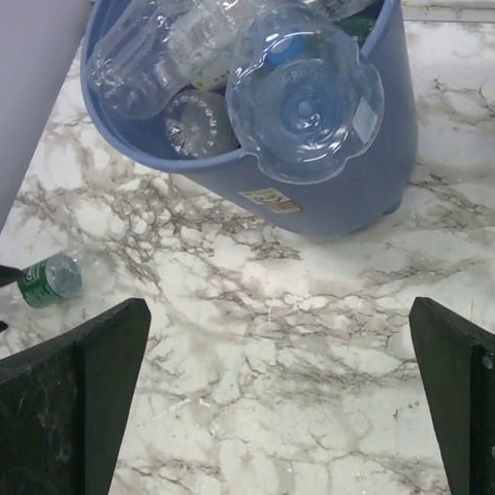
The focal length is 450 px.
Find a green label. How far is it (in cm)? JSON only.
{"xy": [40, 296], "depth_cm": 61.6}
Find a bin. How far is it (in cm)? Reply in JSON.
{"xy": [328, 208], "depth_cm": 38.8}
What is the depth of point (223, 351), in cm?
54.4
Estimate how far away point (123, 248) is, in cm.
64.4
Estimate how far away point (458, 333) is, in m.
0.107
